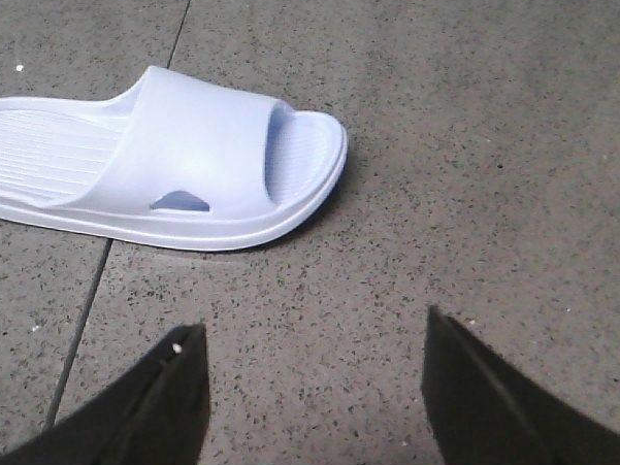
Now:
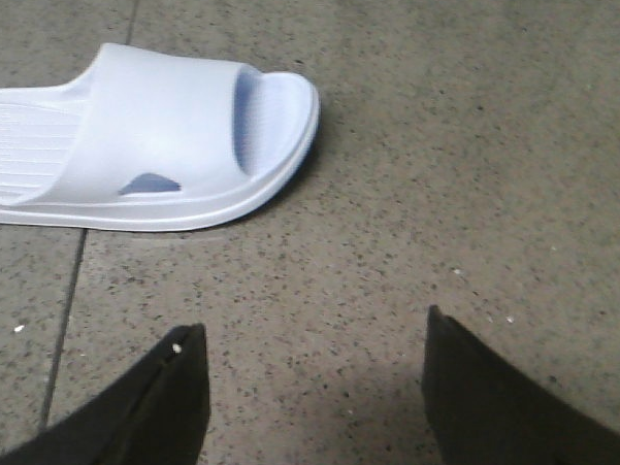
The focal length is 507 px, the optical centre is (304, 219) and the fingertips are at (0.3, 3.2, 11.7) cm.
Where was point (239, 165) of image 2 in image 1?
[268, 194]
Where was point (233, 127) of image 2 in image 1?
[265, 157]
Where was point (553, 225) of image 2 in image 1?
[568, 287]
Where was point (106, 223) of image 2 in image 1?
[132, 235]
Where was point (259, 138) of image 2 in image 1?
[288, 170]
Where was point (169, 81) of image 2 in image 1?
[209, 107]
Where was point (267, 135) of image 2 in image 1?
[296, 169]
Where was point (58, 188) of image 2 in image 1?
[91, 196]
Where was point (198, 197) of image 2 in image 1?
[225, 219]
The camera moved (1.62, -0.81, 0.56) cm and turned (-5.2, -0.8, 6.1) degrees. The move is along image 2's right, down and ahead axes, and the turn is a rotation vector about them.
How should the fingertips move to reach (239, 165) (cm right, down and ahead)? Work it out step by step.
In image 1: (268, 194)
Lens distortion: small
With the camera's turn undone = (268, 194) rotated by (5.2, 0.8, -6.1) degrees = (270, 151)
Shift in x = 270 - 239 = 31 px
Pixels from centre = 270 - 304 = -34 px
Depth = (focal length × move right - pixels from centre × move ahead) / shift = (507 × 1.62 - (-34) × 0.56) / 31 = (821.34 - (-19.04)) / 31 = 840.38 / 31 = 27.1 cm
Right of the camera = (x - centre x) × depth / focal length = (239 - 304) × 27.1 / 507 = -3.5 cm
Down from the camera = (y - centre y) × depth / focal length = (165 - 219) × 27.1 / 507 = -2.9 cm
From the fingertips = (right, down, depth) - fingertips = (-3.5, -2.9, 27.1) - (0.3, 3.2, 11.7) = (-3.8, -6.1, 15.4) cm
Is that point where the fingertips would close? no
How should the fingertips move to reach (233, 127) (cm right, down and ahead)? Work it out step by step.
In image 1: (265, 157)
Lens distortion: small
With the camera's turn undone = (265, 157) rotated by (5.2, 0.8, -6.1) degrees = (263, 114)
Shift in x = 263 - 233 = 30 px
Pixels from centre = 263 - 304 = -41 px
Depth = (focal length × move right - pixels from centre × move ahead) / shift = (507 × 1.62 - (-41) × 0.56) / 30 = (821.34 - (-22.96)) / 30 = 844.3 / 30 = 28.1 cm
Right of the camera = (x - centre x) × depth / focal length = (233 - 304) × 28.1 / 507 = -3.9 cm
Down from the camera = (y - centre y) × depth / focal length = (127 - 219) × 28.1 / 507 = -5.1 cm
From the fingertips = (right, down, depth) - fingertips = (-3.9, -5.1, 28.1) - (0.3, 3.2, 11.7) = (-4.2, -8.3, 16.4) cm
Is that point where the fingertips would close? no
